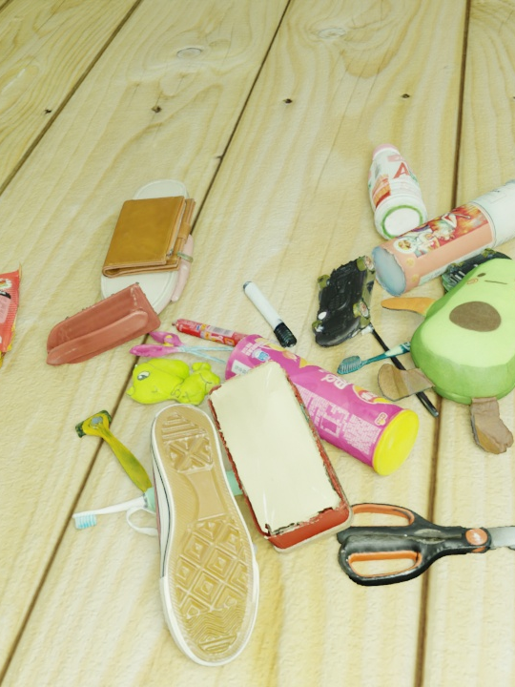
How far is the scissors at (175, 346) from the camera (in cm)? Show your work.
Opposite edges: (132, 347), (230, 355)
Physical span across the line of sight ≈ 11.7 cm
Apparent span = √((230 - 132)² + (355 - 347)²) = 98 px
Focal length ≈ 880 px
Depth = focal length × physical span / apparent span = 880 × 11.7 / 98 = 105.1 cm
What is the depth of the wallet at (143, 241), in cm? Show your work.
Opposite edges: (102, 274), (193, 200)
Physical span across the line of sight ≈ 15.4 cm
Apparent span = √((193 - 102)² + (274 - 200)²) = 117 px
Depth = focal length × physical span / apparent span = 880 × 15.4 / 117 = 115.8 cm
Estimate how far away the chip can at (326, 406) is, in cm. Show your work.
Opposite edges: (227, 359), (411, 451)
Physical span across the line of sight ≈ 21.8 cm
Apparent span = √((411 - 227)² + (451 - 359)²) = 206 px
Depth = focal length × physical span / apparent span = 880 × 21.8 / 206 = 93.1 cm
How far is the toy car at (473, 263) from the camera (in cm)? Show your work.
Opposite edges: (443, 291), (508, 256)
Physical span across the line of sight ≈ 9.0 cm
Apparent span = √((508 - 443)² + (291 - 256)²) = 74 px
Depth = focal length × physical span / apparent span = 880 × 9.0 / 74 = 107.0 cm
